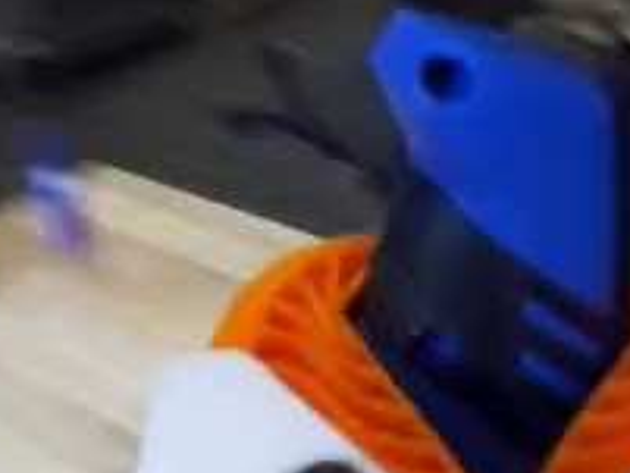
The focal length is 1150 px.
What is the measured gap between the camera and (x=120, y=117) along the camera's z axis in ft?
10.759

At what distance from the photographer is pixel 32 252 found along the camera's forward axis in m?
1.062

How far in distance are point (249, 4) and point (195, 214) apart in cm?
310.1

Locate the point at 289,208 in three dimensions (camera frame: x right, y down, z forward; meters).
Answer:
(-0.053, -0.066, 2.670)

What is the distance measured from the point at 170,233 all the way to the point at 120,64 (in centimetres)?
272.6

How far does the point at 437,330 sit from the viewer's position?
0.172m

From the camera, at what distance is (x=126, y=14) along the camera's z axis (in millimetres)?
3774

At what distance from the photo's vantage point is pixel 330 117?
204.3cm

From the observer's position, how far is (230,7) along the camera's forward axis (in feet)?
13.288

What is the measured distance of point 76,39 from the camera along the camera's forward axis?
12.091 feet

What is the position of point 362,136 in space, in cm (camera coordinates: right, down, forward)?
(8.6, -17.9, 205.1)

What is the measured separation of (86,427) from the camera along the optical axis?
0.822m

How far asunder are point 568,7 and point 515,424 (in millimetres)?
3121

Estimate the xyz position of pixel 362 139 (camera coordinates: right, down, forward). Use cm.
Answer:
(8.6, -17.4, 205.6)

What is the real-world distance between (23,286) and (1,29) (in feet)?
9.029

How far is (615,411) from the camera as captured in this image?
15.1cm
